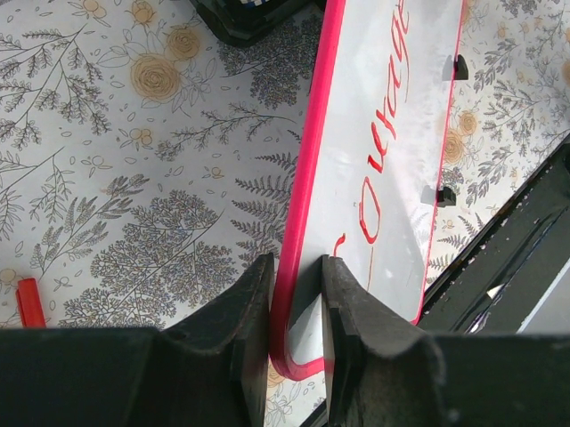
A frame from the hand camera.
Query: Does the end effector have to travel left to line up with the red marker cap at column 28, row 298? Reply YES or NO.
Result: YES
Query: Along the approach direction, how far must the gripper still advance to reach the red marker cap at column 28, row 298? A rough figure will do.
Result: 52mm
